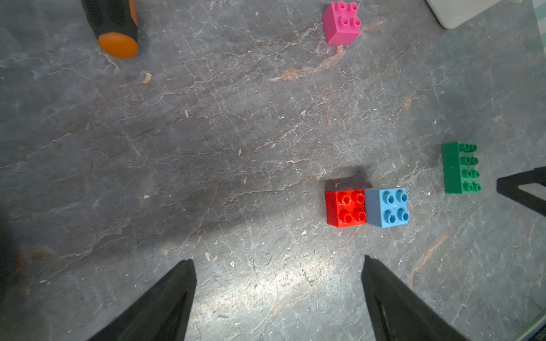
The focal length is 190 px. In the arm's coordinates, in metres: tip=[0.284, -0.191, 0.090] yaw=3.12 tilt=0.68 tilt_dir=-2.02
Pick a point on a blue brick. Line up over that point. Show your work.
Blue brick: pixel (387, 213)
Spot straight below the gripper: (247, 240)
Error right in the picture ≈ 0.118 m
Error up in the picture ≈ 0.022 m
Picture right, in the arm's axes = (cos(yaw), sin(yaw)) = (cos(3.12), sin(3.12)) = (-1.000, 0.022)
Picture up, in the arm's axes = (-sin(yaw), cos(yaw)) = (-0.022, -1.000)
Move = error right × picture right + error up × picture up = 0.118 × (-1.000, 0.022) + 0.022 × (-0.022, -1.000) = (-0.118, -0.019) m
Goal = tip + move = (0.284, -0.191) + (-0.118, -0.019) = (0.166, -0.210) m
Distance to move = √((-0.118)² + (-0.019)²) = 0.120 m
Already lined up (within 0.02 m)? 0.120 ≥ 0.02, so no
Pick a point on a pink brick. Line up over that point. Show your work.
Pink brick: pixel (340, 19)
Spot straight below the gripper: (247, 240)
Error right in the picture ≈ 0.088 m
Error up in the picture ≈ 0.205 m
Picture right, in the arm's axes = (cos(yaw), sin(yaw)) = (cos(3.12), sin(3.12)) = (-1.000, 0.022)
Picture up, in the arm's axes = (-sin(yaw), cos(yaw)) = (-0.022, -1.000)
Move = error right × picture right + error up × picture up = 0.088 × (-1.000, 0.022) + 0.205 × (-0.022, -1.000) = (-0.093, -0.203) m
Goal = tip + move = (0.284, -0.191) + (-0.093, -0.203) = (0.191, -0.394) m
Distance to move = √((-0.093)² + (-0.203)²) = 0.223 m
Already lined up (within 0.02 m)? 0.223 ≥ 0.02, so no
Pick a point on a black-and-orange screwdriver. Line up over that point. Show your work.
Black-and-orange screwdriver: pixel (111, 16)
Spot straight below the gripper: (247, 240)
Error right in the picture ≈ -0.099 m
Error up in the picture ≈ 0.148 m
Picture right, in the arm's axes = (cos(yaw), sin(yaw)) = (cos(3.12), sin(3.12)) = (-1.000, 0.022)
Picture up, in the arm's axes = (-sin(yaw), cos(yaw)) = (-0.022, -1.000)
Move = error right × picture right + error up × picture up = -0.099 × (-1.000, 0.022) + 0.148 × (-0.022, -1.000) = (0.096, -0.150) m
Goal = tip + move = (0.284, -0.191) + (0.096, -0.150) = (0.380, -0.341) m
Distance to move = √(0.096² + (-0.150)²) = 0.178 m
Already lined up (within 0.02 m)? 0.178 ≥ 0.02, so no
